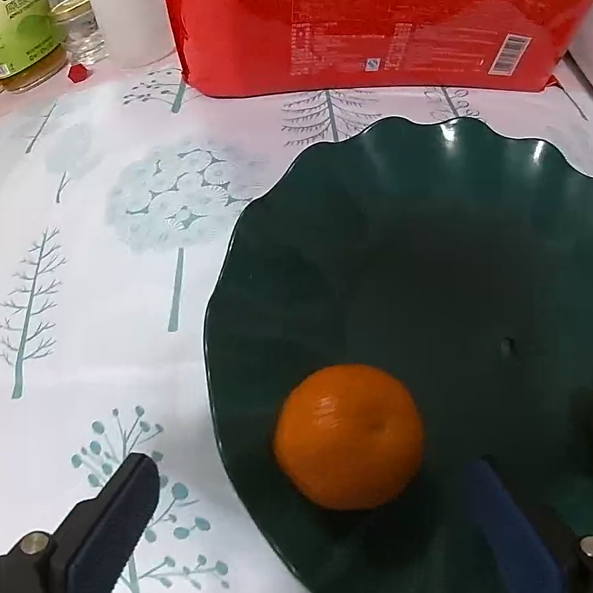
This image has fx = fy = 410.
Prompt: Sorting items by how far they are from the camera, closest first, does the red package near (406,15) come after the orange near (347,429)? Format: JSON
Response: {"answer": "yes"}

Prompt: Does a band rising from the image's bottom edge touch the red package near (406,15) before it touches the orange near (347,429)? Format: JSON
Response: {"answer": "no"}

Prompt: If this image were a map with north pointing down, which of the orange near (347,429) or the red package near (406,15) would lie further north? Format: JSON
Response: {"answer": "the orange"}

